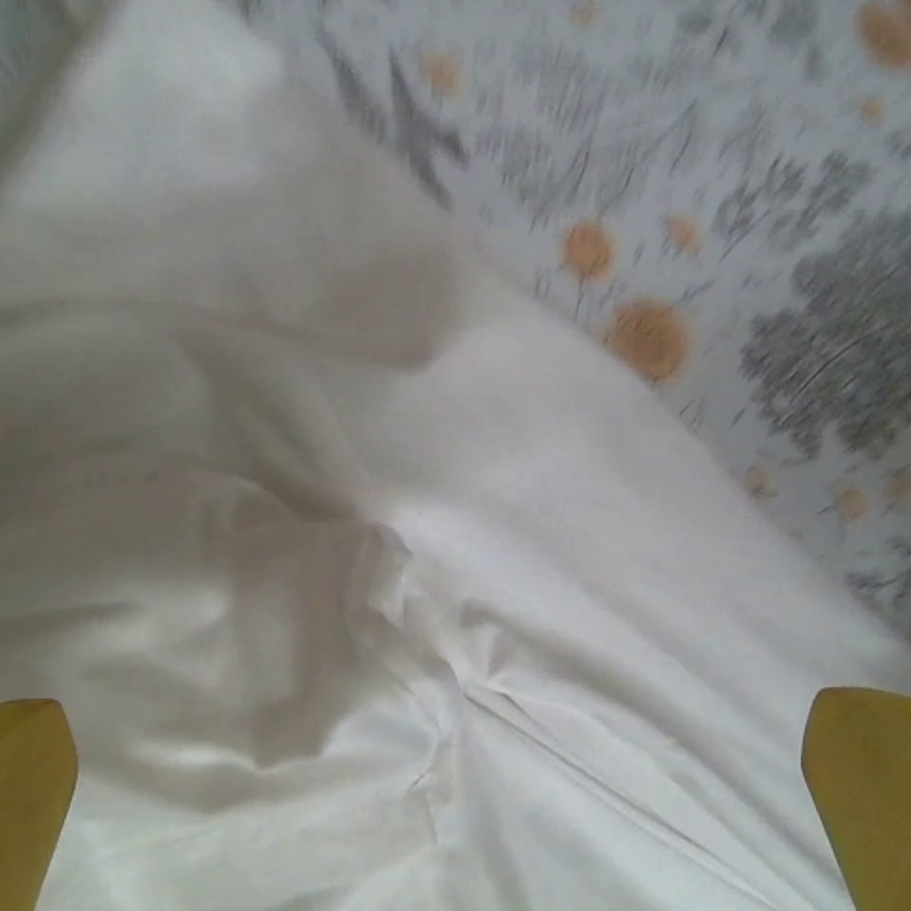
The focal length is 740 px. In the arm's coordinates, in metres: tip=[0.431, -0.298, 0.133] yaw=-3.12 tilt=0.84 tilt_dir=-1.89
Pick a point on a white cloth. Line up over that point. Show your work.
White cloth: at (209, 460)
Spot straight below the gripper: (303, 717)
Gap right in the image ≈ -0.026 m
Gap up in the image ≈ 0.066 m
Image right, in the arm's axes = (cos(yaw), sin(yaw)) = (cos(-3.12), sin(-3.12)) = (-1.000, -0.022)
Image up, in the arm's axes = (-sin(yaw), cos(yaw)) = (0.022, -1.000)
Move = gap right × image right + gap up × image up = -0.026 × (-1.000, -0.022) + 0.066 × (0.022, -1.000) = (0.027, -0.065) m
Goal = tip + move = (0.431, -0.298) + (0.027, -0.065) = (0.458, -0.363) m
Distance to move = √(0.027² + (-0.065)²) = 0.070 m
Lined up already (within 0.02 m)? 0.070 ≥ 0.02, so no
